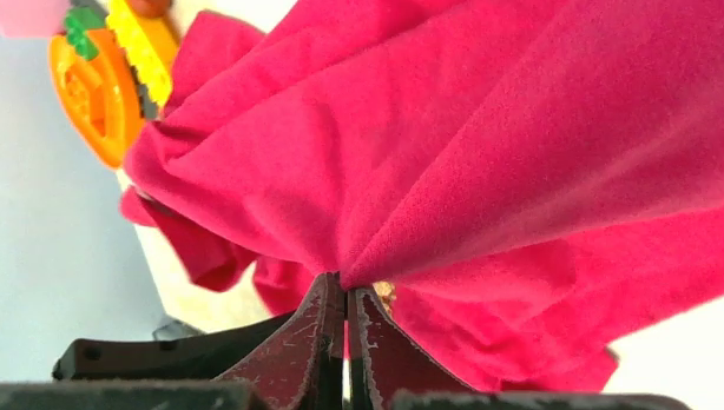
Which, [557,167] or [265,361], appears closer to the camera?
[265,361]

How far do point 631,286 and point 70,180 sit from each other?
1.895 ft

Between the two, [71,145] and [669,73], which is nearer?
[669,73]

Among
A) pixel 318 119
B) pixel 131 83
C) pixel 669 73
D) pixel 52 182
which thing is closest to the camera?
pixel 669 73

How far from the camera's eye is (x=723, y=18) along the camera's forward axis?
13.2 cm

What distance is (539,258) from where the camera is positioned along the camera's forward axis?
7.92 inches

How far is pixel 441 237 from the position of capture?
14.2cm

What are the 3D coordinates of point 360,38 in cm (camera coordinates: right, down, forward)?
(-0.1, -7.4, 22.7)

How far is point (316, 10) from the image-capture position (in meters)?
0.236

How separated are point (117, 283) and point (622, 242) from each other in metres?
0.587

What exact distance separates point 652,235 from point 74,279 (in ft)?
1.955

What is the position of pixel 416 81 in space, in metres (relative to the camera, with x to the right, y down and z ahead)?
(0.022, -0.050, 0.210)

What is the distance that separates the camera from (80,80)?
45.4 centimetres

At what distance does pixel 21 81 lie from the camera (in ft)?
1.748

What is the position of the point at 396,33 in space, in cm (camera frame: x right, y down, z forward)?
(1.5, -7.3, 21.9)

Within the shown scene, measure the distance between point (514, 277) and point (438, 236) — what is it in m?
0.072

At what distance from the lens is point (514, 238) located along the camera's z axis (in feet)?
0.503

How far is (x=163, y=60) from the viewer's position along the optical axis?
1.132 ft

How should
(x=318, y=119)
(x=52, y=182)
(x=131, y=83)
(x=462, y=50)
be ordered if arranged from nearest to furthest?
(x=462, y=50) < (x=318, y=119) < (x=131, y=83) < (x=52, y=182)

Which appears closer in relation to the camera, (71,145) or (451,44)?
(451,44)

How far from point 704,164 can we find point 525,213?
5.6 cm

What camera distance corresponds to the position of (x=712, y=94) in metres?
0.138

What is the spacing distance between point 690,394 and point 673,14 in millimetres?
150
